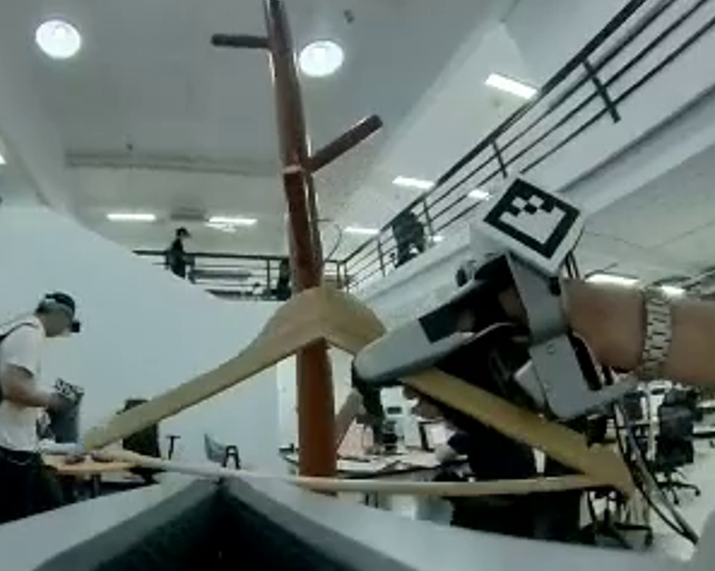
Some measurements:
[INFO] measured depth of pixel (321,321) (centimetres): 28
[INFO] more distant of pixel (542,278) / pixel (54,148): pixel (54,148)
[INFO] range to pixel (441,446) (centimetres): 245
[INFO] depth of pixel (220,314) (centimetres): 477
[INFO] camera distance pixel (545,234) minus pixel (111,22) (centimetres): -300
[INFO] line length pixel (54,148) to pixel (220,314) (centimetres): 408
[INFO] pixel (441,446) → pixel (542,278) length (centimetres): 250
